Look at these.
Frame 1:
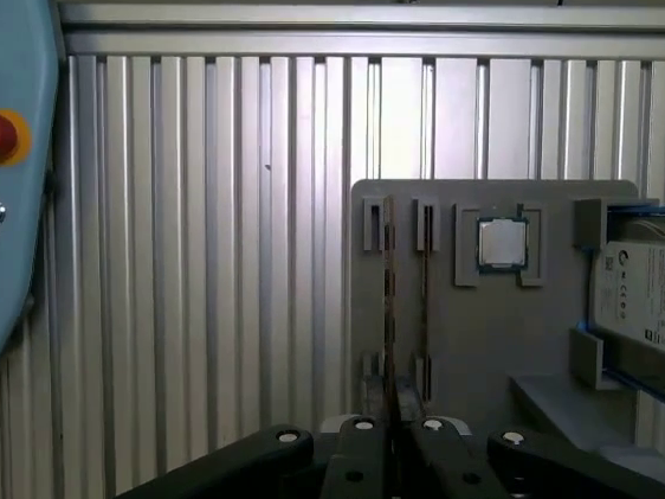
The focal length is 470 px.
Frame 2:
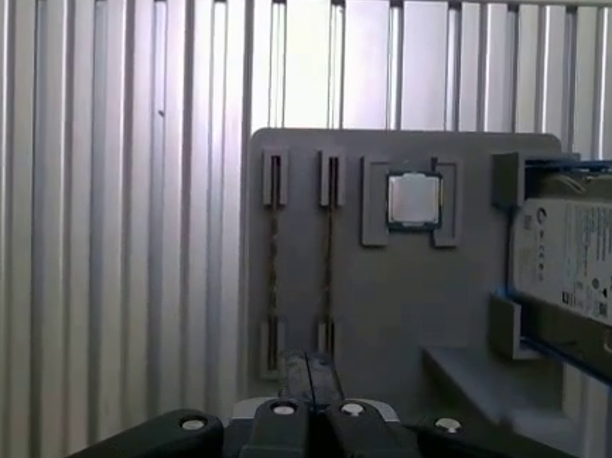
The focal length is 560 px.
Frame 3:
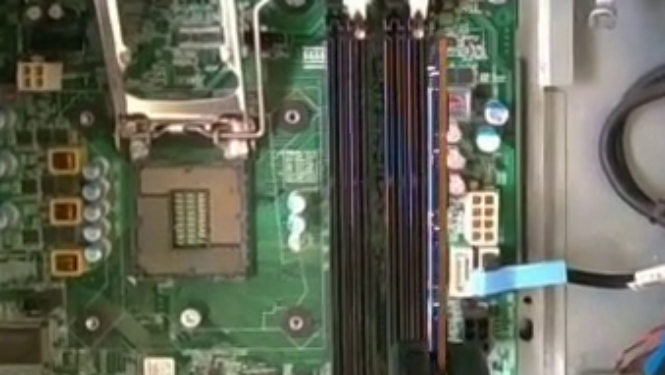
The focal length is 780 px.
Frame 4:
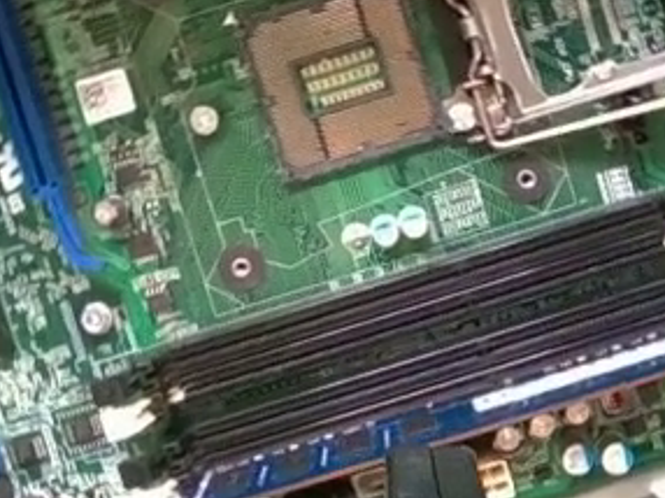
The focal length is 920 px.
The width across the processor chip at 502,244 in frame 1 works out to 3.3 centimetres.
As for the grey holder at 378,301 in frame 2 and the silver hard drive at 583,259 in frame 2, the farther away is the grey holder.
